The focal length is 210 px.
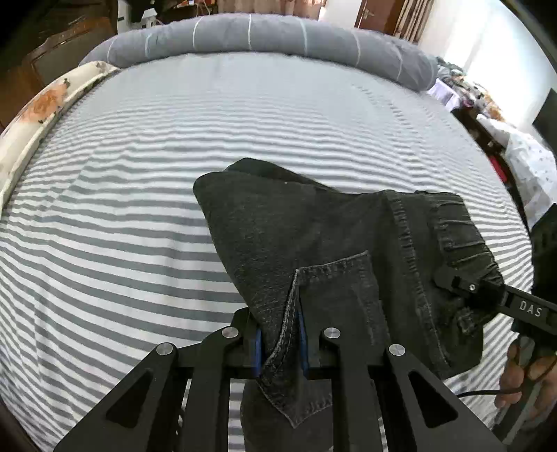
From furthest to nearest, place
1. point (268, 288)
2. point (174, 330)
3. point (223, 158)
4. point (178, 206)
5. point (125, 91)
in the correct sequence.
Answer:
1. point (125, 91)
2. point (223, 158)
3. point (178, 206)
4. point (174, 330)
5. point (268, 288)

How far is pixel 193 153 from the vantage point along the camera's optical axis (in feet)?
0.783

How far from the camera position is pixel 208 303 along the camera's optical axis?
162 mm

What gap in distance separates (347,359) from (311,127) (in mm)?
316

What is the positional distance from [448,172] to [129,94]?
2.356 ft

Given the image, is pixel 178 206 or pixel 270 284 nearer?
pixel 270 284

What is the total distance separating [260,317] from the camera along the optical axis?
0.098 metres

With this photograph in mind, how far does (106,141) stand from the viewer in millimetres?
236

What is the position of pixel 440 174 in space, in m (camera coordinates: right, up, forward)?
(0.308, 0.116, 0.316)

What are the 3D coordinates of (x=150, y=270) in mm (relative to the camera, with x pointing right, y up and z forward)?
(-115, -32, 165)

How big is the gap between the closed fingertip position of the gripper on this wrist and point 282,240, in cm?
3.2

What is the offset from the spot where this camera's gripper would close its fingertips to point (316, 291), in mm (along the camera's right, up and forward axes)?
(25, -4, 8)

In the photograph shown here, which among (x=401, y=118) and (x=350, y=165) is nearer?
(x=350, y=165)

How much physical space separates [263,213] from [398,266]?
0.124 metres

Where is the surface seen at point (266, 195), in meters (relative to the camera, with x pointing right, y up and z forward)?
(-0.010, 0.028, 0.151)

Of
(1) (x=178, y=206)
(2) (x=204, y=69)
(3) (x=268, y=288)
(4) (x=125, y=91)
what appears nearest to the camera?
(3) (x=268, y=288)

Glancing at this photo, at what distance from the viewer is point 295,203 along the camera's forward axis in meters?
0.164

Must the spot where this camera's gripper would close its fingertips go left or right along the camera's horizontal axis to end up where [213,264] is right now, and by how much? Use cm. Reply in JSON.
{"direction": "left", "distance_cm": 5.7}

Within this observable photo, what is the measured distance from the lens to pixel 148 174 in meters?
0.215

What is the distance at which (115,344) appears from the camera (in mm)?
126

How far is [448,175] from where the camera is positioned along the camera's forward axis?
323 millimetres

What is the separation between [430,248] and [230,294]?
187 millimetres

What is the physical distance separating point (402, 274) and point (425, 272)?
2.6cm

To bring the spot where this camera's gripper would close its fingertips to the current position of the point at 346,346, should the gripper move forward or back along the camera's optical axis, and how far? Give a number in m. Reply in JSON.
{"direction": "back", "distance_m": 0.060}

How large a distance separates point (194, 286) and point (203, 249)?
0.113 feet

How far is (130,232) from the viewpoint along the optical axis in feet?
0.583

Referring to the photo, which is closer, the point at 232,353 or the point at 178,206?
the point at 232,353
